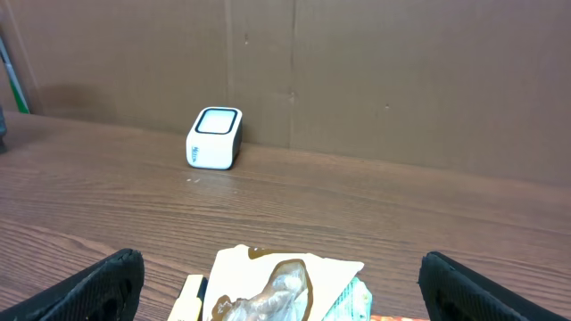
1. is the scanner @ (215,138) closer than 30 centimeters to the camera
no
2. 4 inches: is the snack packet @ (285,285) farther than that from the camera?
yes
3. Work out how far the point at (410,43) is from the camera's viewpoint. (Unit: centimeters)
49.6 centimeters
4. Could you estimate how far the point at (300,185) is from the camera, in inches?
19.6 inches
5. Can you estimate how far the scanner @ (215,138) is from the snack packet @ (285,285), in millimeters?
336 millimeters
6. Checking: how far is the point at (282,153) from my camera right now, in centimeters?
61.9 centimeters
